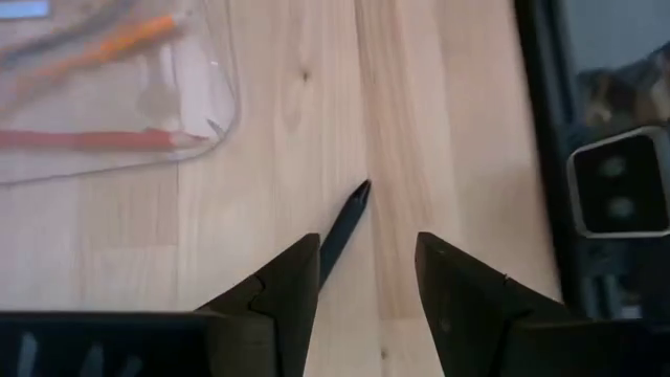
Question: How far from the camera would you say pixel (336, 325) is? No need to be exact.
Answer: About 16cm.

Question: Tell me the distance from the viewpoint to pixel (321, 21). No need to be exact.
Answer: It's 20cm away.

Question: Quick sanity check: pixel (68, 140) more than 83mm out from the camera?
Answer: yes

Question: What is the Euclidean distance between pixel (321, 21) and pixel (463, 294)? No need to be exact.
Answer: approx 18cm

